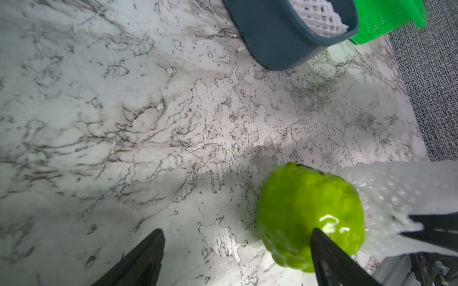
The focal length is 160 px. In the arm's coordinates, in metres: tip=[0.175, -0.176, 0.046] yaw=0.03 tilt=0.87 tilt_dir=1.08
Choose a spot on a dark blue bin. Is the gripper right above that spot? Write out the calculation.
Dark blue bin: pixel (282, 42)
Going straight down, the gripper lands at: (210, 225)
Error right in the image ≈ 0.051 m
Error up in the image ≈ 0.153 m
Image right, in the arm's axes = (cos(yaw), sin(yaw)) = (cos(0.03), sin(0.03)) = (1.000, 0.030)
Image up, in the arm's axes = (-sin(yaw), cos(yaw)) = (-0.030, 1.000)
Move = error right · image right + error up · image up = 0.051 · (1.000, 0.030) + 0.153 · (-0.030, 1.000) = (0.046, 0.155) m
Target = tip + move = (0.175, -0.176) + (0.046, 0.155) = (0.221, -0.021) m
Length of the move = √(0.046² + 0.155²) = 0.162 m
Lined up (within 0.02 m)? 0.162 ≥ 0.02, so no
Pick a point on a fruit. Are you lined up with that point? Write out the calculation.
Fruit: pixel (307, 199)
Going straight down, the gripper lands at: (210, 225)
Error right in the image ≈ 0.035 m
Error up in the image ≈ 0.020 m
Image right, in the arm's axes = (cos(yaw), sin(yaw)) = (cos(0.03), sin(0.03)) = (1.000, 0.030)
Image up, in the arm's axes = (-sin(yaw), cos(yaw)) = (-0.030, 1.000)
Move = error right · image right + error up · image up = 0.035 · (1.000, 0.030) + 0.020 · (-0.030, 1.000) = (0.034, 0.021) m
Target = tip + move = (0.175, -0.176) + (0.034, 0.021) = (0.209, -0.155) m
Length of the move = √(0.034² + 0.021²) = 0.040 m
Lined up (within 0.02 m)? 0.040 ≥ 0.02, so no
